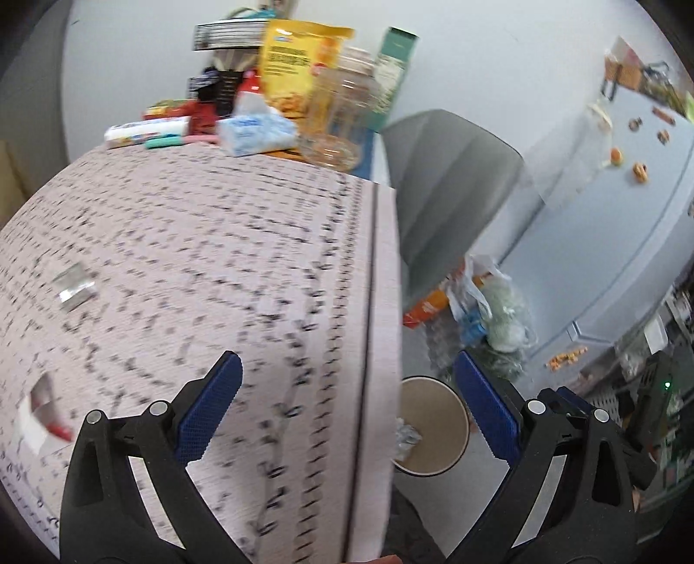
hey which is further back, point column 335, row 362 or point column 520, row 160 point column 520, row 160
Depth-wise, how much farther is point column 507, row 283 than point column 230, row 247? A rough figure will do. 61 cm
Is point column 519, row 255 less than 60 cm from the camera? no
